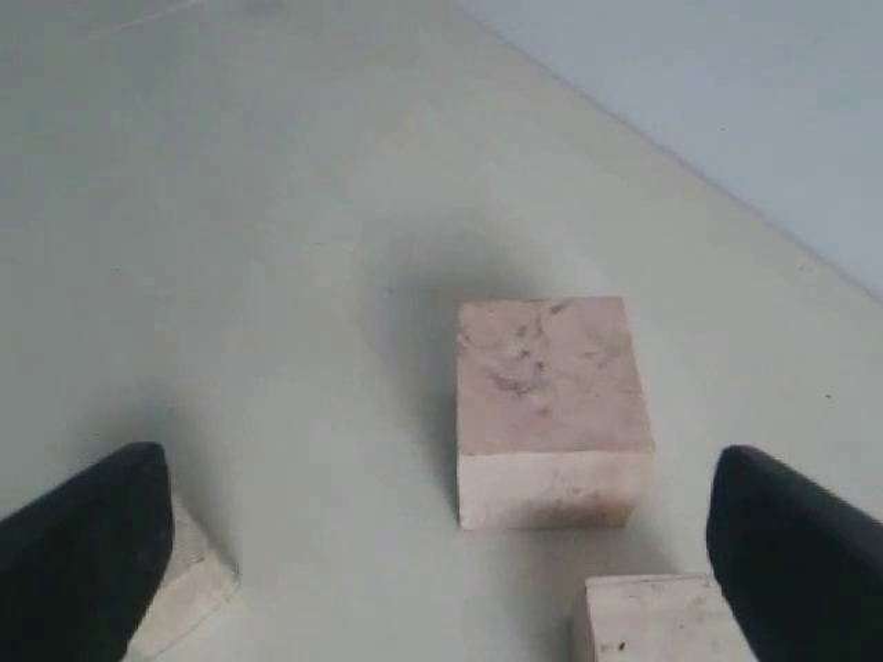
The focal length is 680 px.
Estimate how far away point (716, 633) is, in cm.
23.6
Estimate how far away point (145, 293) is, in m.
0.431
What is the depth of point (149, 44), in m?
0.609
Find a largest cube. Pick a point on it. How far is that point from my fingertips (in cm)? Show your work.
Where the fingertips would meet: at (436, 484), depth ~ 12.0 cm
Largest cube: at (553, 424), depth ~ 26.8 cm
Ahead = object depth - fingertip depth = 26.8 - 12.0 = 14.8 cm
Right of the fingertips ~ 4.6 cm
Down from the fingertips ~ 1.5 cm
Total distance = sqrt(ahead**2 + right**2 + down**2) = sqrt(14.8**2 + 4.6**2 + 1.5**2) = 15.6 cm
